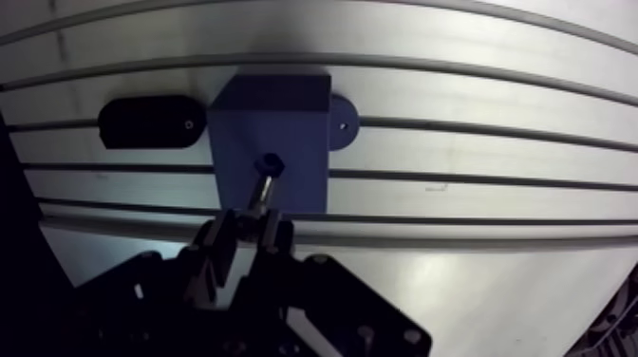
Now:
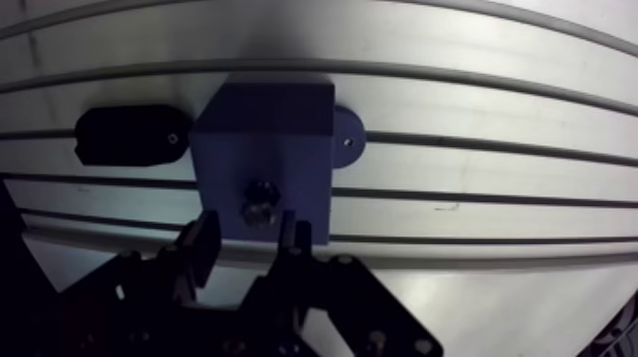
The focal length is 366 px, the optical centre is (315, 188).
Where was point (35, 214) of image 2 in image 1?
[53, 202]
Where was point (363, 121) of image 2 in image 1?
[356, 107]
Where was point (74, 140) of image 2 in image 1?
[97, 128]
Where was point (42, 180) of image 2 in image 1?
[62, 169]
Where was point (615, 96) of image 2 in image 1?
[590, 82]
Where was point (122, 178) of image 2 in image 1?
[140, 164]
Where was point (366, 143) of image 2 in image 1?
[360, 128]
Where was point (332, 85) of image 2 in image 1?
[329, 76]
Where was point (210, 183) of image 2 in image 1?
[224, 157]
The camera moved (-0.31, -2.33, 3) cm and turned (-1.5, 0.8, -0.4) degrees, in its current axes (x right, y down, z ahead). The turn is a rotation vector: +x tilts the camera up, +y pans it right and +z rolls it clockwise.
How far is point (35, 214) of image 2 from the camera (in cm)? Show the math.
Match in image 1: (53, 202)
Lens distortion: too large to triangulate
Estimated depth ≈ 32.7 cm
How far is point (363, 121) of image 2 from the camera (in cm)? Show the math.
Match in image 1: (356, 107)
Lens distortion: small
With the camera's turn undone = (356, 107) rotated by (1.5, -0.8, 0.4) degrees = (352, 97)
Parallax in y = 97 - 121 = -24 px
Pixels from centre = 97 - 188 = -91 px
Depth = (focal length · move down - pixels from centre · move ahead) / parallax = (366 · (-2.33) - (-91) · 3) / (-24) = (-852.78 - (-273)) / (-24) = -579.78 / (-24) = 24.2 cm
